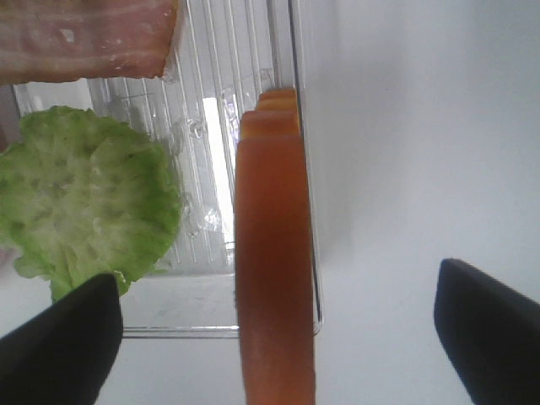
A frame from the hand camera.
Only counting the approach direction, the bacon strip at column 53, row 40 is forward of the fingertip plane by 12.8 cm.
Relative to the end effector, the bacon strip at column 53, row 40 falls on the left.
